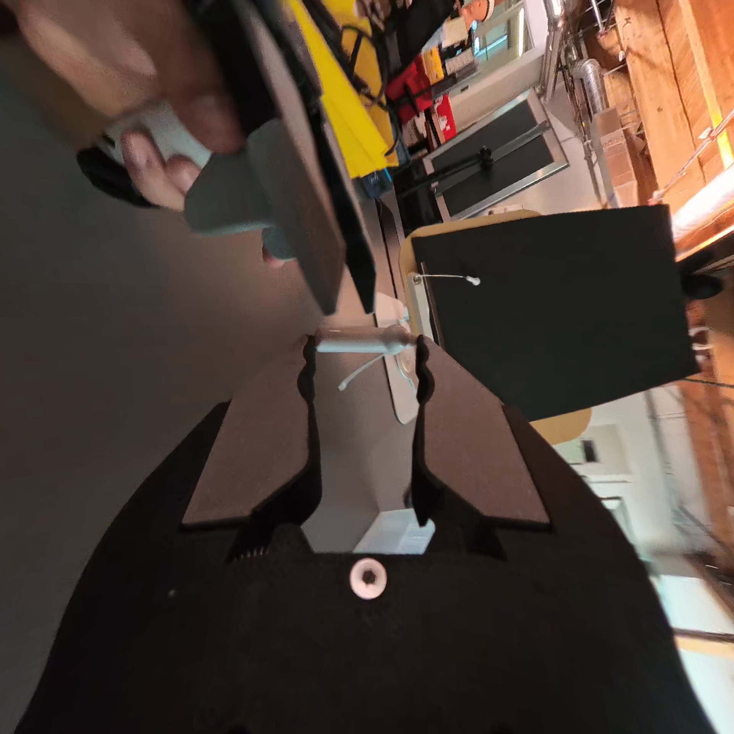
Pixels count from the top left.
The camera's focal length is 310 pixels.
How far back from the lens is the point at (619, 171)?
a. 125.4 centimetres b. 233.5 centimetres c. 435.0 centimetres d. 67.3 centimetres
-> c
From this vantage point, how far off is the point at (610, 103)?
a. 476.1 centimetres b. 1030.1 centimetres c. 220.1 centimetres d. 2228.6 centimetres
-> a
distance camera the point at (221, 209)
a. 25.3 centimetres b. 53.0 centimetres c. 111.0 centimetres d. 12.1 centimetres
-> d
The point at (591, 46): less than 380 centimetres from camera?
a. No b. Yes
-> a
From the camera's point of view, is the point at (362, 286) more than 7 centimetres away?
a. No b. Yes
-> b
